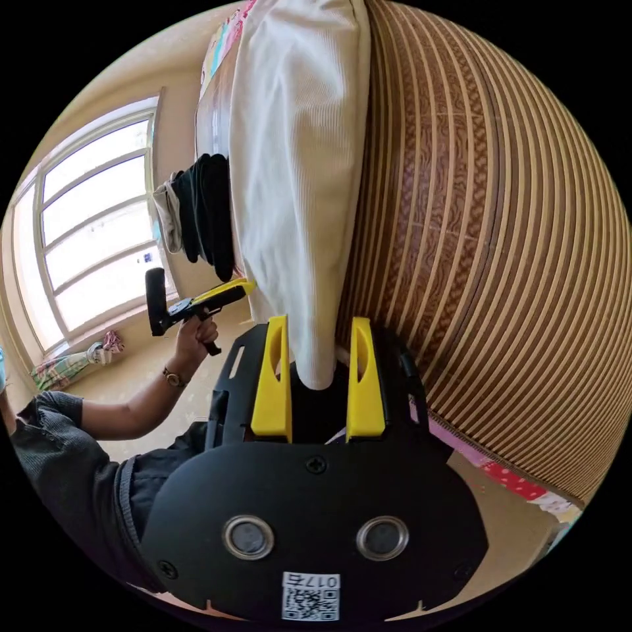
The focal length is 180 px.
> How far away from the viewer does the surface at column 421, row 352 sit?
(A) 8 in (B) 5 in
(B)
